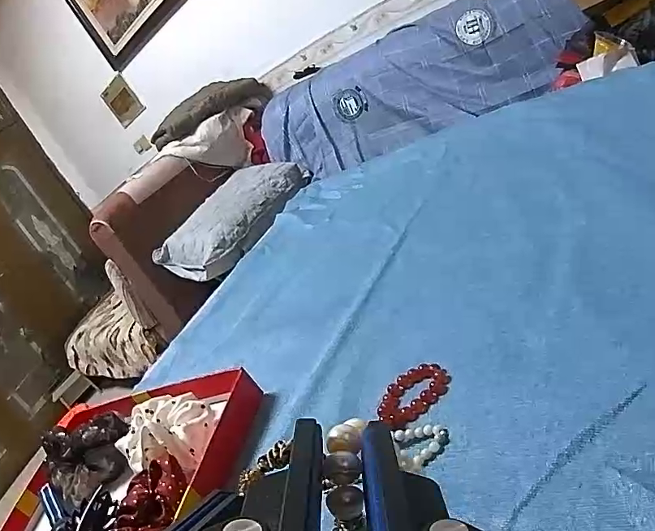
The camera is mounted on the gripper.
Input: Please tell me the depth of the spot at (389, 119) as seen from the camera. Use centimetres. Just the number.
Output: 174.1
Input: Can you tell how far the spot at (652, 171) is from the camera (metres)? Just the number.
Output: 0.324
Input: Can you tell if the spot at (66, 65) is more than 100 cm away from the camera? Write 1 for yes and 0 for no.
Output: 1
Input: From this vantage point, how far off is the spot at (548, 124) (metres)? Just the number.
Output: 0.501
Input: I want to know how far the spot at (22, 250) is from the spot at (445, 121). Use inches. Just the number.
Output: 125.2
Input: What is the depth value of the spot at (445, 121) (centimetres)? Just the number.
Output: 160.5
